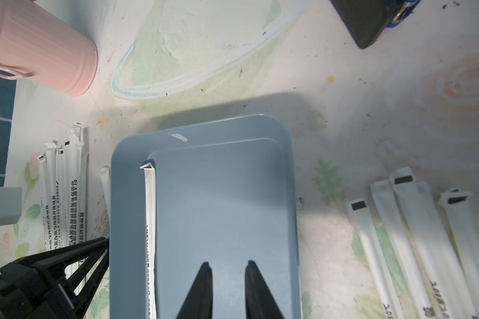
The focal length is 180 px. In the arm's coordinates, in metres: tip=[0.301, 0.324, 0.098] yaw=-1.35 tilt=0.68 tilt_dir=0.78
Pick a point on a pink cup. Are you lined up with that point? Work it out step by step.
Pink cup: pixel (18, 40)
Going straight down, the gripper lands at: (259, 230)
Offset right in the picture ≈ -0.254 m
Offset up in the picture ≈ 0.193 m
Picture right, in the arm's axes = (cos(yaw), sin(yaw)) = (cos(-1.35), sin(-1.35)) = (0.219, -0.976)
Picture up, in the arm's axes = (-sin(yaw), cos(yaw)) = (0.976, 0.219)
Move = offset right × picture right + offset up × picture up = -0.254 × (0.219, -0.976) + 0.193 × (0.976, 0.219) = (0.133, 0.290) m
Target = tip + move = (0.301, 0.324) + (0.133, 0.290) = (0.434, 0.614) m
Length of the move = √(0.133² + 0.290²) = 0.319 m
Lined up (within 0.02 m)? 0.319 ≥ 0.02, so no
